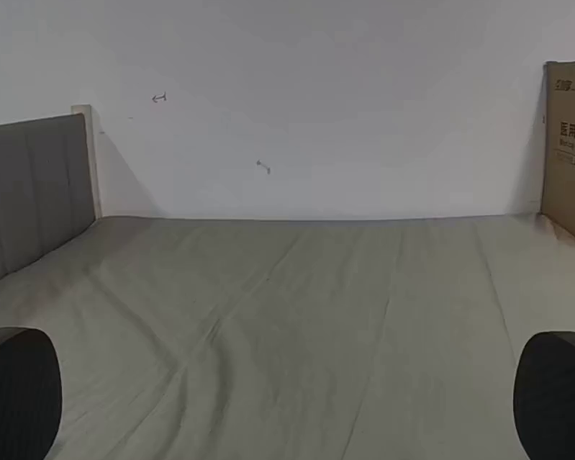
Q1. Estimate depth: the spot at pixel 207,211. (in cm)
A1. 132.5 cm

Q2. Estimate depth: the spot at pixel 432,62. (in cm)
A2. 110.5 cm

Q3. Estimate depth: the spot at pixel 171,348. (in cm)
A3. 64.8 cm

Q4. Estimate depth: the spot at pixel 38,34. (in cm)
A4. 116.9 cm

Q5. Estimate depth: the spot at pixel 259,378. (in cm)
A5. 58.2 cm

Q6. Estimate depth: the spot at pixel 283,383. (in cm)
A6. 57.0 cm

